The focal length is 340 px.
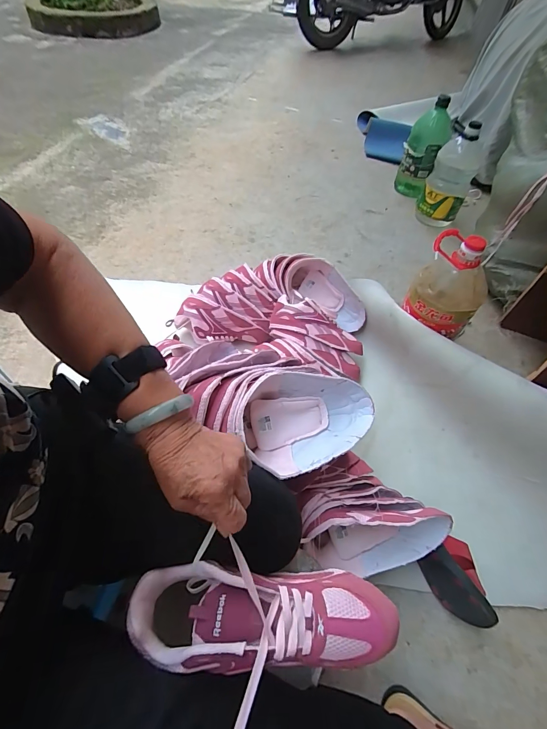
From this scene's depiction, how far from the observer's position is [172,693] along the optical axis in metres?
0.290

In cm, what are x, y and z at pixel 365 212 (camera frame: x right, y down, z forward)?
(37.5, -62.1, 137.6)

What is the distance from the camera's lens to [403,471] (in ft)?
2.570

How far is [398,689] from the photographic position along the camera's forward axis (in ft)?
1.763

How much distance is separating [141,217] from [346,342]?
3.138 ft

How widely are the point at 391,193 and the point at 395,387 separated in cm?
101.9

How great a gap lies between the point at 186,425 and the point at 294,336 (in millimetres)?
548

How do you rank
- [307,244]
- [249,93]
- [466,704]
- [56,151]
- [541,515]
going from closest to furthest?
[466,704] → [541,515] → [307,244] → [56,151] → [249,93]

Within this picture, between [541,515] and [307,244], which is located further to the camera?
[307,244]

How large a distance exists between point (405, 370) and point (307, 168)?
1.184 m

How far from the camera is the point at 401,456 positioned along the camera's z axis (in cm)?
78.9

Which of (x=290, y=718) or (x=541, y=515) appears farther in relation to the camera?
(x=541, y=515)

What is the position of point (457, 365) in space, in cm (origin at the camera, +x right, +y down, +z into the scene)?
(41.1, 0.1, 75.3)

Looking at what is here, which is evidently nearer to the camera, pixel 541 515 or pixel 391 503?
pixel 391 503

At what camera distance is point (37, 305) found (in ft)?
0.919

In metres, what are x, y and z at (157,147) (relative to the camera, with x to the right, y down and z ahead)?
(-0.555, -1.042, 1.612)

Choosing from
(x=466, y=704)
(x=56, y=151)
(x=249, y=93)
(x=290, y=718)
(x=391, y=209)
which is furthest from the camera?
(x=249, y=93)

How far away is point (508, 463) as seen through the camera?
0.723 metres

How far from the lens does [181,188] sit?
1410mm

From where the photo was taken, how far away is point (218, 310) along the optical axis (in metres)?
0.846

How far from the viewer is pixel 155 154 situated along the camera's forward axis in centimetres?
159.3

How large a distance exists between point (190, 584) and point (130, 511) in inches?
4.77

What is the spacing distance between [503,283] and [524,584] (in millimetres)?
778
